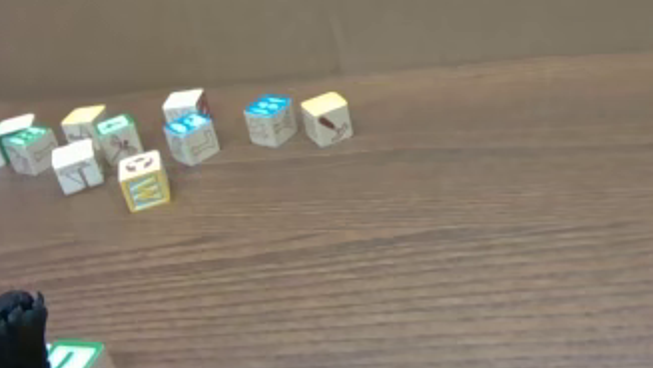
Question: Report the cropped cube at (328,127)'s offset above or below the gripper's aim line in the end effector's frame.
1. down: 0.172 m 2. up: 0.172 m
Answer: 1.

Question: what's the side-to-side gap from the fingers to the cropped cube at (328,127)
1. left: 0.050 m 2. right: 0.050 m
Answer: 1.

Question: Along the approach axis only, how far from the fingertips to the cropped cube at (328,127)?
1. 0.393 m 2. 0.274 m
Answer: 1.

